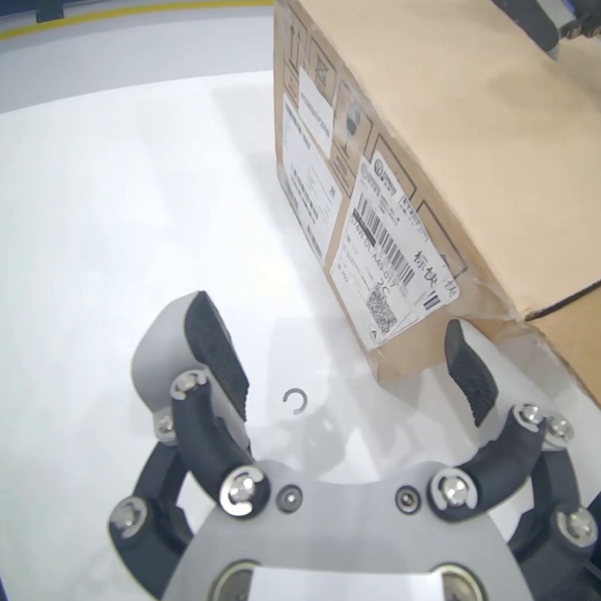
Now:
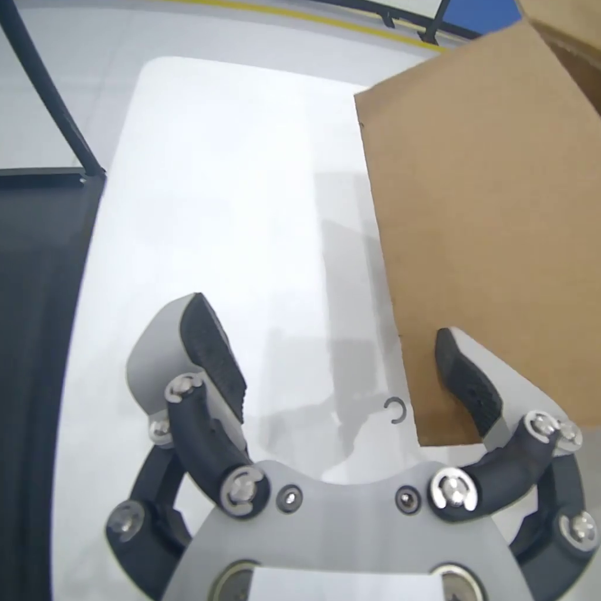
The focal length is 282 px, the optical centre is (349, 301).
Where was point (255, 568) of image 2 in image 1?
on the gripper
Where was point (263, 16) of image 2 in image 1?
[120, 20]
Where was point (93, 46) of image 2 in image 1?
out of view
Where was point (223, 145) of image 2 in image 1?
[57, 195]
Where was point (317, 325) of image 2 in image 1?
hidden
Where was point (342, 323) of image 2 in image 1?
hidden
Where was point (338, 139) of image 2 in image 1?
[182, 148]
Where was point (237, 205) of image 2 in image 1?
[86, 254]
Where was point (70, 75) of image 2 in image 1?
out of view
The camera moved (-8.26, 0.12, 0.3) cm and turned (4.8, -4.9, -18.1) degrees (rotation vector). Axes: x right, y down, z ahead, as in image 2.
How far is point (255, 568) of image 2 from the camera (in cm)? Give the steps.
Same point in image 1: it moves with the camera, so can't triangulate
Depth by eye ≈ 4.6 cm
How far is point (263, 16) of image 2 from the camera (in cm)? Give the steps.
Same point in image 1: (120, 20)
Lens distortion: too large to triangulate
Depth by eye ≈ 147.7 cm
